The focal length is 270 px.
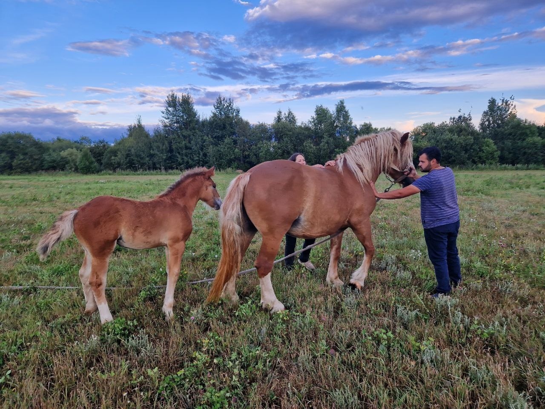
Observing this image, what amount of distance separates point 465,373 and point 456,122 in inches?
2933

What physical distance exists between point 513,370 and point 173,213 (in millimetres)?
4121

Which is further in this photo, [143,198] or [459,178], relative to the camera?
[459,178]

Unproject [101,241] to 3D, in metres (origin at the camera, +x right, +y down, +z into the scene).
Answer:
(-2.11, 0.46, 3.32)

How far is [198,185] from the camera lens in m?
4.40

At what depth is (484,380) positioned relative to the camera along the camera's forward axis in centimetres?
238

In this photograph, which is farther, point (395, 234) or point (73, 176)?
point (73, 176)

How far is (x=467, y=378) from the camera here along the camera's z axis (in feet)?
7.85

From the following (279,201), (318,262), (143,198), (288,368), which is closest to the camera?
(288,368)

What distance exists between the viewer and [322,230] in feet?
13.6

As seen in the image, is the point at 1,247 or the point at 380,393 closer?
the point at 380,393

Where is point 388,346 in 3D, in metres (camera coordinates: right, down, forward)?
(1.29, 1.57, 3.00)

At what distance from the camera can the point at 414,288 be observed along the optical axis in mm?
4281

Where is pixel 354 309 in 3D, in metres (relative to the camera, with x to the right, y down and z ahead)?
(1.09, 1.41, 3.61)

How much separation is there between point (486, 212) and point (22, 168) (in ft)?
209

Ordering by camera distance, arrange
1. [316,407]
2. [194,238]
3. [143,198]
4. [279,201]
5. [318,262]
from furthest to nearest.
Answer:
[143,198] → [194,238] → [318,262] → [279,201] → [316,407]

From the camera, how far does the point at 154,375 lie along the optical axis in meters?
2.52

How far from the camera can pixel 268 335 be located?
3.22 metres

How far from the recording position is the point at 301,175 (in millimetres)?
3967

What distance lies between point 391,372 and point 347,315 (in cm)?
97

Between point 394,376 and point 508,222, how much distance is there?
902 cm

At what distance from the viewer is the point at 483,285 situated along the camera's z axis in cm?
434

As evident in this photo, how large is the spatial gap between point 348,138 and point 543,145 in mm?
31842
